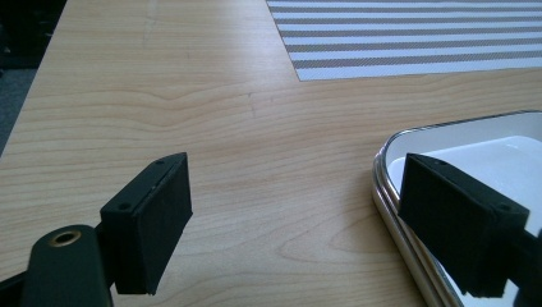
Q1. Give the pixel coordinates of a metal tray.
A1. (x=385, y=192)

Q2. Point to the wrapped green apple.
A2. No wrapped green apple visible

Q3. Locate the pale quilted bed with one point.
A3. No pale quilted bed in view

